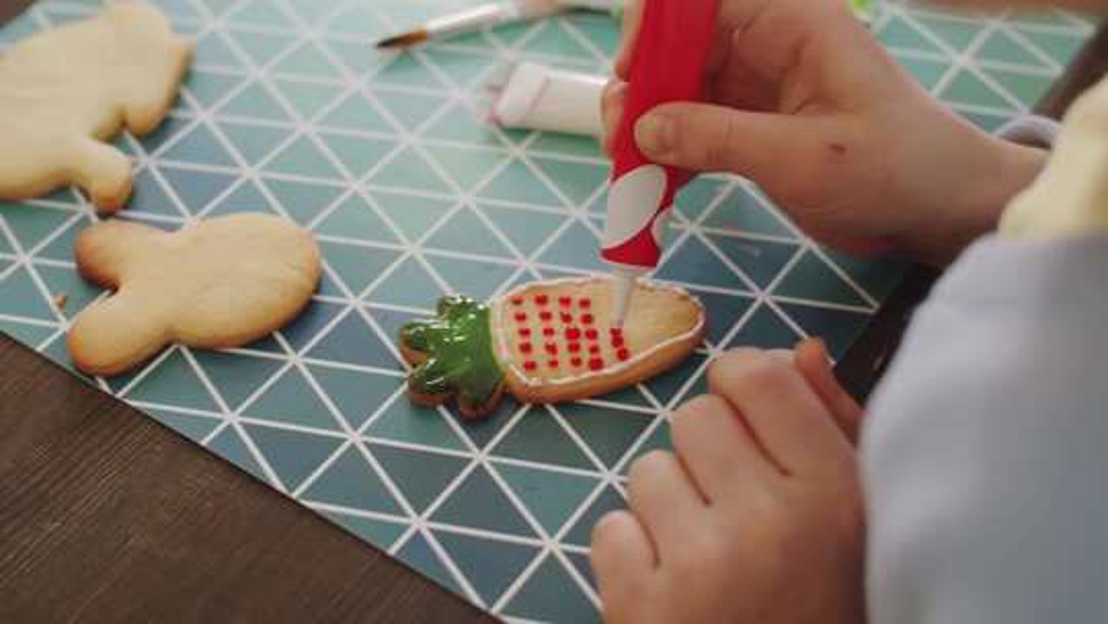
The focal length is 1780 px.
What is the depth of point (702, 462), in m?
0.515
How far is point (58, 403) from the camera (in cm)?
56.5
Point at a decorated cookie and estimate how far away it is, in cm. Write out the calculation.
Pixel: (546, 343)
Edge pixels: (409, 362), (702, 323)
Span in pixels = √((702 − 409)² + (362 − 323)²) = 296 px
Real span ≈ 9.7 cm
Depth = focal length × real span / span in pixels = 1780 × 9.7 / 296 = 58.3 cm
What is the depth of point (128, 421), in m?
0.562
